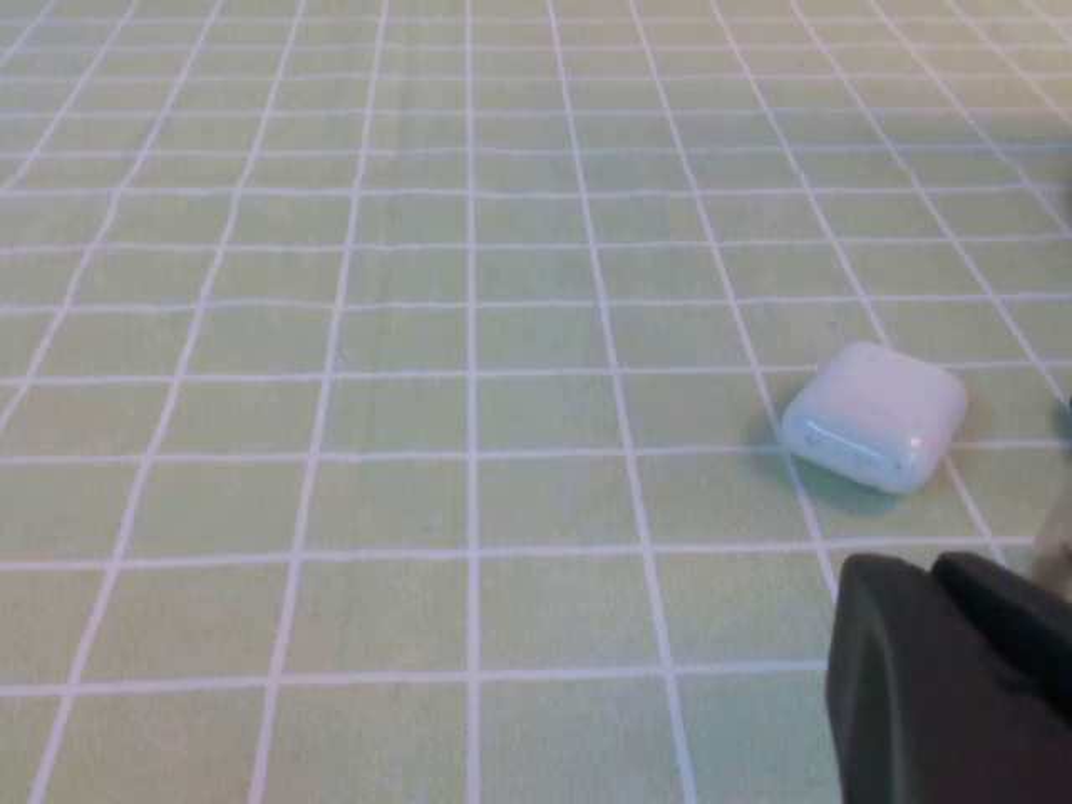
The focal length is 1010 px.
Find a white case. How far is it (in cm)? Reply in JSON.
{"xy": [880, 411], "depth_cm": 29.4}
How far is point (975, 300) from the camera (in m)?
0.371
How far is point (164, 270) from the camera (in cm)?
38.0
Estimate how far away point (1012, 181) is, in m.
0.436
